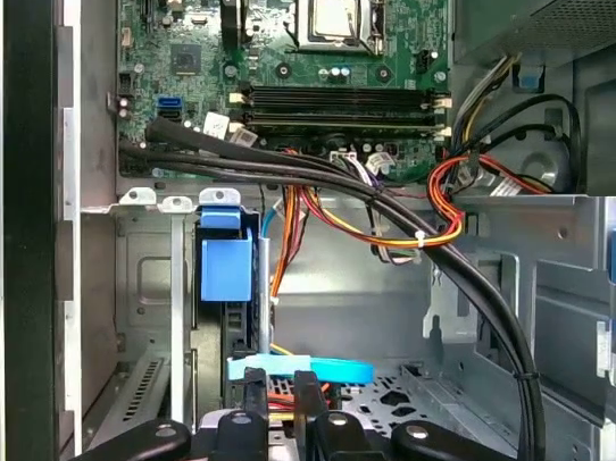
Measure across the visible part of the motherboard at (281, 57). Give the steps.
True span ≈ 24.5 cm
Edge pixels: (118, 57), (447, 57)
Span in the image = 447 − 118 = 329 px
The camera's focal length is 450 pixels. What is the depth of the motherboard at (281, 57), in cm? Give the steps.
Distance from the camera = focal length × true span / span in the image = 450 × 24.5 / 329 = 33.5 cm
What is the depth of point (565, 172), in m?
0.353
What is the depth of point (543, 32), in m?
0.285
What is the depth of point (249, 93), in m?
0.318
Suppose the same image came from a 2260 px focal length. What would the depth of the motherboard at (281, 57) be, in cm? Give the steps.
Distance from the camera = focal length × true span / span in the image = 2260 × 24.5 / 329 = 168.3 cm
